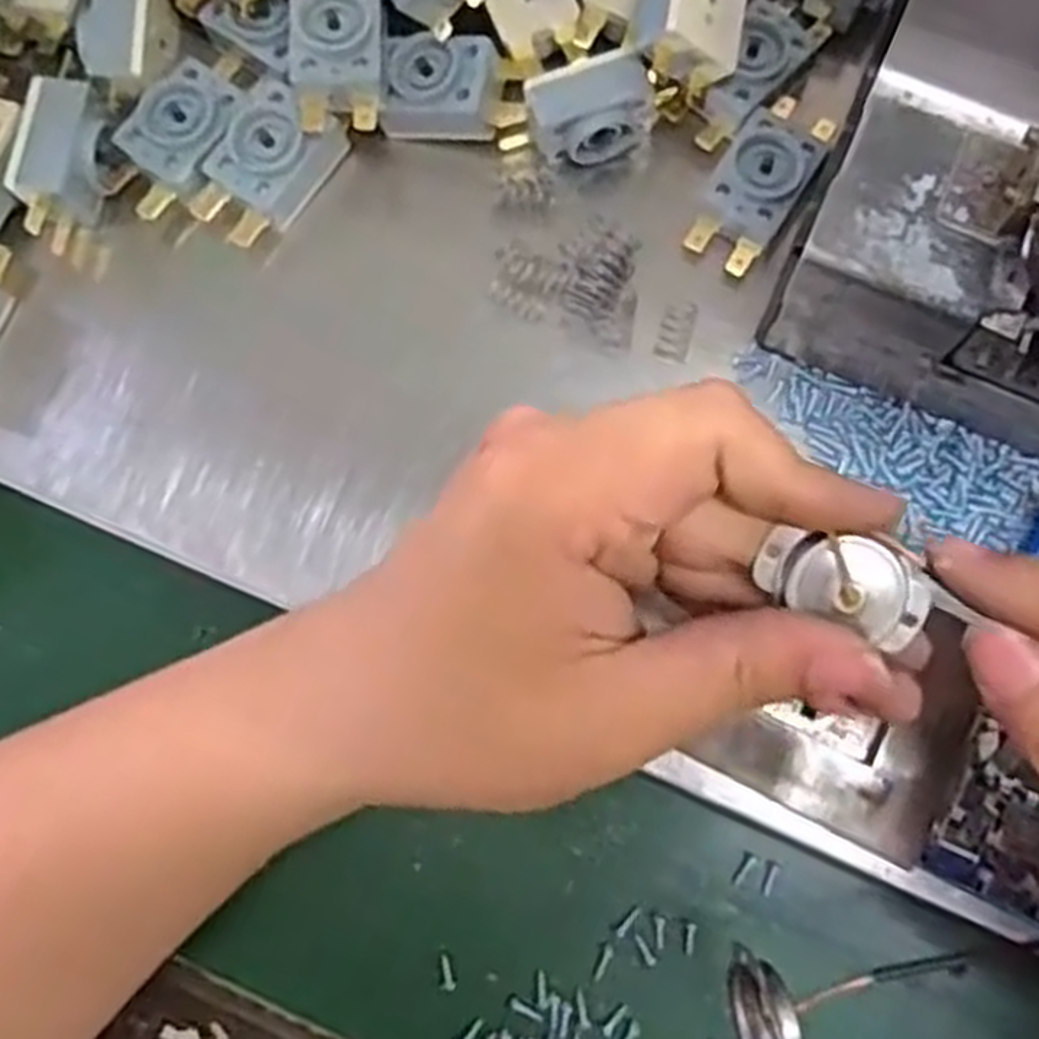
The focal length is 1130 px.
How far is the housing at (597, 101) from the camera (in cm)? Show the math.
Edge pixels: (530, 132), (654, 93)
True size: about 4.0 cm
Size in the image = sqrt((654 - 530)^2 + (132 - 93)^2) = 130 px
Distance from the camera = focal length * true size / size in the image = 1130 * 4.0 / 130 = 34.8 cm
